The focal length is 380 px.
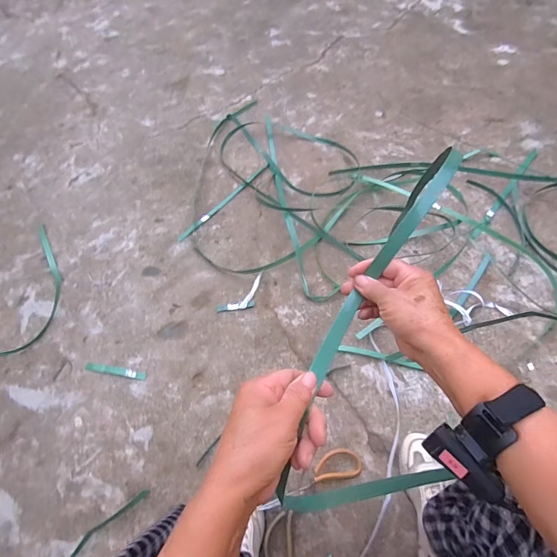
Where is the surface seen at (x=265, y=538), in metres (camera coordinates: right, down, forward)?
(-0.023, 0.452, 0.662)

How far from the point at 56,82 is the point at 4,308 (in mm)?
1136

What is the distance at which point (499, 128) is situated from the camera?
1.290 metres

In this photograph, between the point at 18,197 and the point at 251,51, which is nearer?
the point at 18,197

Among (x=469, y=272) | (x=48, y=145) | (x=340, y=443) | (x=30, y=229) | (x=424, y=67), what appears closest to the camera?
(x=340, y=443)

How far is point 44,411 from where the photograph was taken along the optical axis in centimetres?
84.1

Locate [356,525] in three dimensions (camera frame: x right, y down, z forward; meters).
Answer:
(0.140, 0.445, 0.686)

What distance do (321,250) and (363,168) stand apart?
0.362 meters

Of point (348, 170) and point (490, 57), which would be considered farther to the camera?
point (490, 57)

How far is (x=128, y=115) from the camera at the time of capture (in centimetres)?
147.2

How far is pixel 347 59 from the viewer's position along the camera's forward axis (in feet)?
5.191

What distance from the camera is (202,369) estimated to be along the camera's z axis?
0.878 meters

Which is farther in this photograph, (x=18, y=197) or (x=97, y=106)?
(x=97, y=106)

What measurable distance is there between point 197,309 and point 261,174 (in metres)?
0.525

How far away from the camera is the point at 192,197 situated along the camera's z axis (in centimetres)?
121.0

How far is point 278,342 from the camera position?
35.78 inches

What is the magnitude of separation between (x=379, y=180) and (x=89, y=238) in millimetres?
884

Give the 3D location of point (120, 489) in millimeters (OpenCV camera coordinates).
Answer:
(-309, 411, 744)

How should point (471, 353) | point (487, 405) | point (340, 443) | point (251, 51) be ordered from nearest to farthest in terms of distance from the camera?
point (487, 405), point (471, 353), point (340, 443), point (251, 51)

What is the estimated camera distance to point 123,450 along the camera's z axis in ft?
2.568

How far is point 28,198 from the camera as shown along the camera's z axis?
1.236 m

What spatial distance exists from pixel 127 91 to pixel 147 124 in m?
0.255

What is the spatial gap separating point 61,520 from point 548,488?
81.0cm
